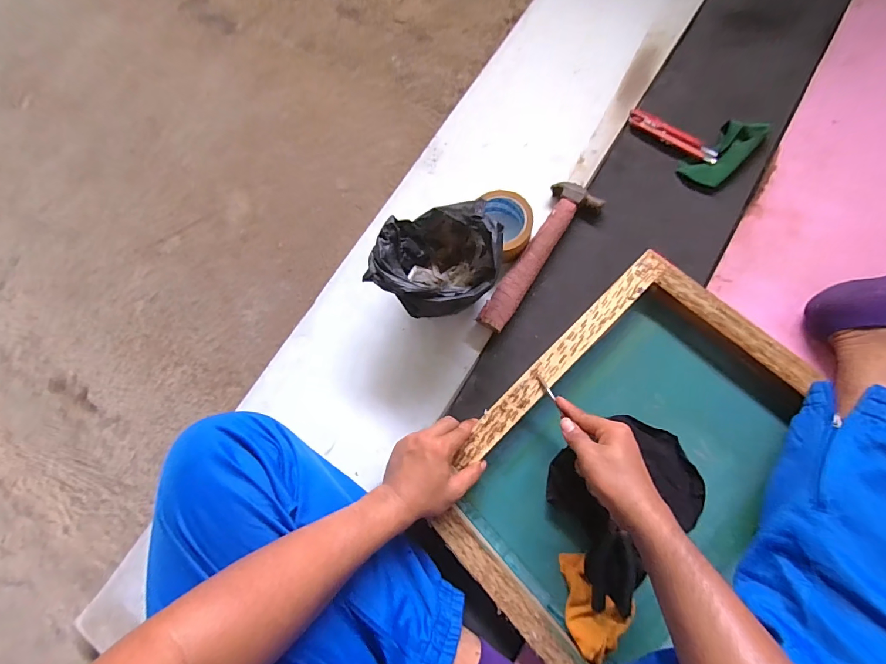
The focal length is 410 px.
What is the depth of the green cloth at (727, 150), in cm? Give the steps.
Endpoints: (690, 183), (759, 122)
Physical size ≈ 14.1 cm
Size in pixels = √((759 − 690)² + (183 − 122)²) = 92 px
Distance = focal length × physical size ÷ size in pixels = 410 × 14.1 ÷ 92 = 62.8 cm
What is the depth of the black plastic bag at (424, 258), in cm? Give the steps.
Endpoints: (368, 261), (502, 261)
Physical size ≈ 18.9 cm
Size in pixels = 502 − 368 = 134 px
Distance = focal length × physical size ÷ size in pixels = 410 × 18.9 ÷ 134 = 57.8 cm
